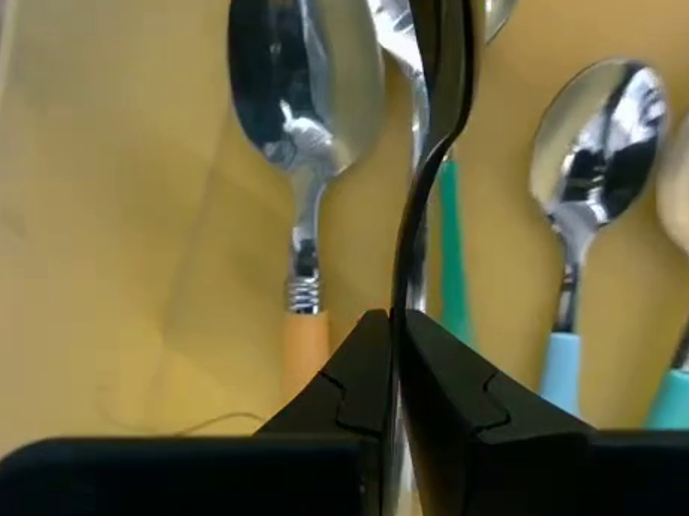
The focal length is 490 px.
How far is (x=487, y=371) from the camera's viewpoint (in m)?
0.08

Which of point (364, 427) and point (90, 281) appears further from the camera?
point (90, 281)

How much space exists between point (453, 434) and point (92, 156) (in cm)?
14.5

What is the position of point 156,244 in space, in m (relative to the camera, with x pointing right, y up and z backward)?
(-0.061, 0.004, -0.160)

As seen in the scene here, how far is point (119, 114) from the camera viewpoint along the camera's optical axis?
0.507 feet

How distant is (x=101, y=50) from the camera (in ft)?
0.50

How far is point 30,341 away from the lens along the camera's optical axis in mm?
179

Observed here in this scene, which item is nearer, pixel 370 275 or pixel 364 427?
pixel 364 427

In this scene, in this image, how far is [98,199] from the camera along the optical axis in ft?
0.53

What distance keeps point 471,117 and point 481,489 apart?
99 millimetres

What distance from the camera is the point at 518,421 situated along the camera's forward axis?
0.202 feet

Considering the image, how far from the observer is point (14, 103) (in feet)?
0.53

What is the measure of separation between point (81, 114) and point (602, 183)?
0.15m

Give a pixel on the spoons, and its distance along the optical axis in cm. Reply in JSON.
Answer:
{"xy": [304, 91], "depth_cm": 12.3}

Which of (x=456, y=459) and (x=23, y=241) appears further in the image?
(x=23, y=241)

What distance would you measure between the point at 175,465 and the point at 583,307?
0.12m

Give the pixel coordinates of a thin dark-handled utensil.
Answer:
[427,166]

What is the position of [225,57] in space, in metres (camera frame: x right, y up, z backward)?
(-0.035, 0.059, -0.143)

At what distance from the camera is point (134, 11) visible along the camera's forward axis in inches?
5.79
